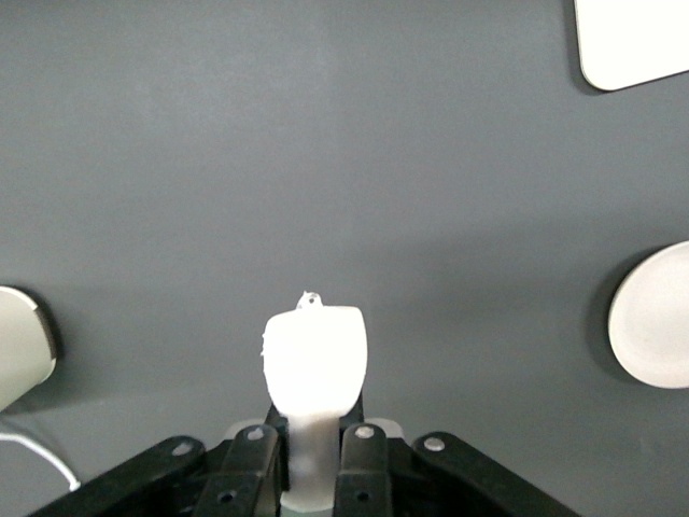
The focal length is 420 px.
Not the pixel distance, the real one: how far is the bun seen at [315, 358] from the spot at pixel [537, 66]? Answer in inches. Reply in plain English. 18.4 inches or so.
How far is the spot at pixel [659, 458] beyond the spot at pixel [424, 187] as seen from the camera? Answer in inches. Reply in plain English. 4.1 inches, approximately.
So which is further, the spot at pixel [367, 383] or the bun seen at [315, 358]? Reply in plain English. Farther: the spot at pixel [367, 383]
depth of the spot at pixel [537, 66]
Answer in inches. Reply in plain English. About 18.1 inches.
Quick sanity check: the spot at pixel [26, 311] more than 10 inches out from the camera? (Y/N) Y
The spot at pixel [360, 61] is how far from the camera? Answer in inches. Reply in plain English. Maybe 18.0 inches.
